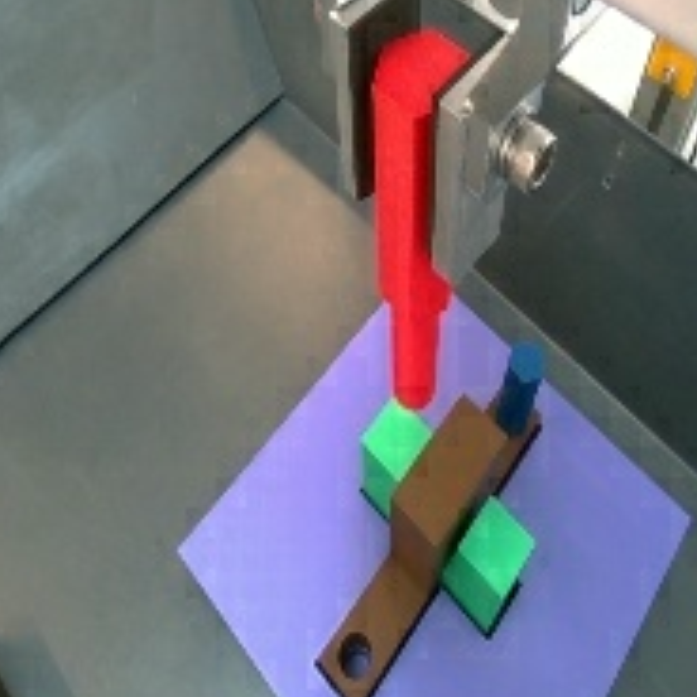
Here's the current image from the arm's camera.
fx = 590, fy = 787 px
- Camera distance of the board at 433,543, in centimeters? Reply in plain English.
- Looking through the camera, the board at 433,543 is about 28.4 centimeters away.
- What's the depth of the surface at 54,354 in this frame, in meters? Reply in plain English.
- The z-distance from the camera to the surface at 54,354 is 0.494 meters.
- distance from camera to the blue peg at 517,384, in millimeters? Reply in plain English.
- Seen from the camera, the blue peg at 517,384 lies at a depth of 339 millimeters.
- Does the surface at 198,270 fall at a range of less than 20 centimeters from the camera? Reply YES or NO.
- NO
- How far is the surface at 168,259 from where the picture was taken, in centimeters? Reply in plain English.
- The camera sees the surface at 168,259 at a depth of 52.7 centimeters.
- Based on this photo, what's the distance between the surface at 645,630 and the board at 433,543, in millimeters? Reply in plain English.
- The board at 433,543 lies at a distance from the surface at 645,630 of about 201 millimeters.
